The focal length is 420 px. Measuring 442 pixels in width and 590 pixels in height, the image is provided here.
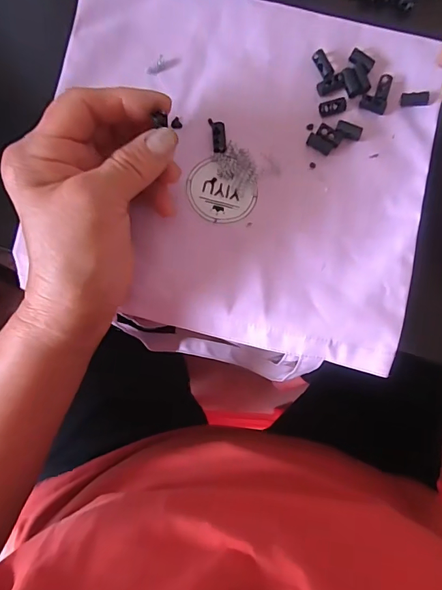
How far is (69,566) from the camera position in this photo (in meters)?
0.20

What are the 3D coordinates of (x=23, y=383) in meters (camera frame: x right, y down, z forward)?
(-0.112, 0.051, 0.243)

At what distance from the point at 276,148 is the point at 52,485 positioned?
34.9 centimetres

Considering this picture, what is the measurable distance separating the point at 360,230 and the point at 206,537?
0.22 meters

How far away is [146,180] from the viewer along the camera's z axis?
0.24 metres

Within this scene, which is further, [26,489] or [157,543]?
[26,489]

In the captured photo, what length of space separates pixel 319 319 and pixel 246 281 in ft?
0.18

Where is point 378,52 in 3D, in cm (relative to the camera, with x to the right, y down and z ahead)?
(11.4, -17.1, 31.6)

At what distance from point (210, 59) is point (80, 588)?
13.25 inches

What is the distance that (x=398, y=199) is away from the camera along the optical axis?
0.29 m

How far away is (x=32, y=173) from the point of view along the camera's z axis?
22.4 cm

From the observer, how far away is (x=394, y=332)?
0.27m

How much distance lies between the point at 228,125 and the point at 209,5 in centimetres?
9.1

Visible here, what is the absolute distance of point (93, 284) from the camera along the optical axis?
23.4cm

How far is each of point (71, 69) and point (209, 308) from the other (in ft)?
0.62

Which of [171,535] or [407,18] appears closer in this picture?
[171,535]

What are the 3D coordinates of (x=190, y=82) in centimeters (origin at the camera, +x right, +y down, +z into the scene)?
(-2.0, -14.7, 31.9)

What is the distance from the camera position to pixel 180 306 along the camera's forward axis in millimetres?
297

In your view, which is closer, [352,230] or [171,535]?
[171,535]

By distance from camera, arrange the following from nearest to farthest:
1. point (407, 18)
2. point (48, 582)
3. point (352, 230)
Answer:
1. point (48, 582)
2. point (352, 230)
3. point (407, 18)

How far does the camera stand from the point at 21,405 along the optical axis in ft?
0.81

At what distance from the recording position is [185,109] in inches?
12.38

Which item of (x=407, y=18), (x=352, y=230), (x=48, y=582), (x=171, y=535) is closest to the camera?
(x=48, y=582)
